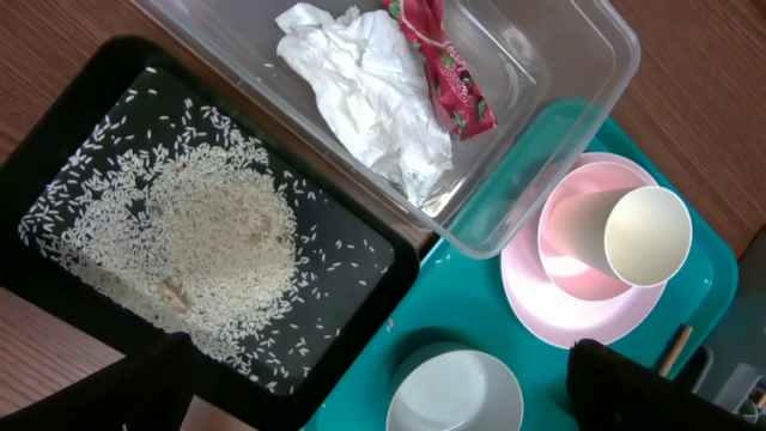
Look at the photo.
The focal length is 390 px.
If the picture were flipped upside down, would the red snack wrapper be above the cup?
no

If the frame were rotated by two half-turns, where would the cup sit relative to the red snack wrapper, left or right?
right

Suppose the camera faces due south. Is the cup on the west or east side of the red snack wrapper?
west

